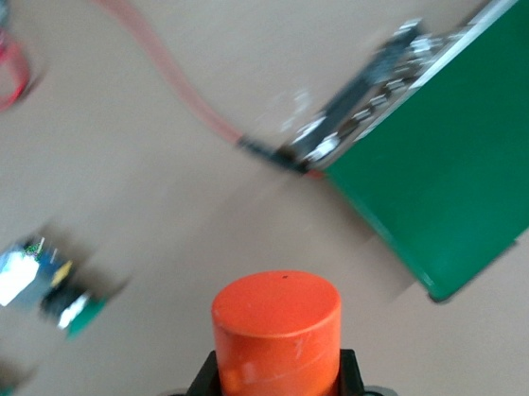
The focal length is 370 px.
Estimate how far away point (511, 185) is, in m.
0.271
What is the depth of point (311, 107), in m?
0.292
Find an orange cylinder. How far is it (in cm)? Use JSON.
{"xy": [276, 318], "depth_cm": 11.6}
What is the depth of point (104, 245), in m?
0.298
